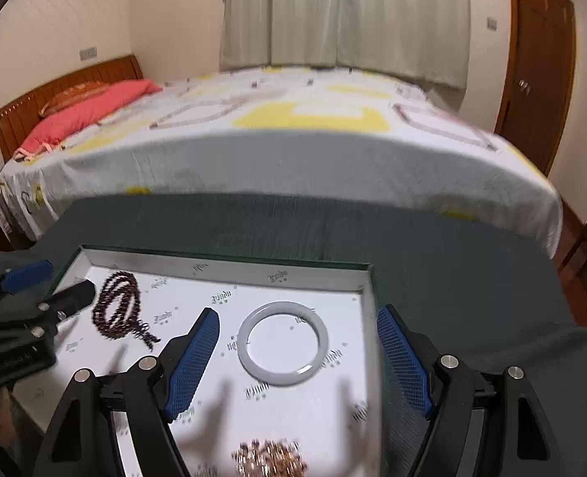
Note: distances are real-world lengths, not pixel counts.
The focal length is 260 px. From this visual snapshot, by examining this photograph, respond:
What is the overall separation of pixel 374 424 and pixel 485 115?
208.1cm

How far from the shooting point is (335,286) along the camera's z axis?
0.212 m

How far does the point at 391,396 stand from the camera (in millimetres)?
149

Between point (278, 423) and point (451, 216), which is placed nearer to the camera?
point (278, 423)

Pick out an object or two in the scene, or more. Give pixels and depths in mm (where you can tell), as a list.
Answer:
- shallow white box (221, 269): 218 mm
- green cloth (440, 254): 264 mm
- wooden door (540, 60)
- pale grey-white bangle (283, 347)

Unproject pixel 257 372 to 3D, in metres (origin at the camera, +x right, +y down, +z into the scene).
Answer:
(-0.027, 0.097, 0.165)

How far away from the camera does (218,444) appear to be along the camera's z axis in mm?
124

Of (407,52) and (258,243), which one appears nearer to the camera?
(258,243)

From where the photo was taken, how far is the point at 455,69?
1.118 metres

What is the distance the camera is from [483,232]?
0.301 metres

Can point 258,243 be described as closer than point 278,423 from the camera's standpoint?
No

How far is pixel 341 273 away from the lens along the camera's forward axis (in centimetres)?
20.3

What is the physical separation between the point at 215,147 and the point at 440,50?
1.622 meters

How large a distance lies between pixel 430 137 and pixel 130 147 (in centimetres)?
54.5

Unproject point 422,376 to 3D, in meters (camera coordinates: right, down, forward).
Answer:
(0.041, 0.044, 0.065)

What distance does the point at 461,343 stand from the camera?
174mm

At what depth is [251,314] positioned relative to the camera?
0.654 ft

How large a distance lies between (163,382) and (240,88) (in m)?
0.950
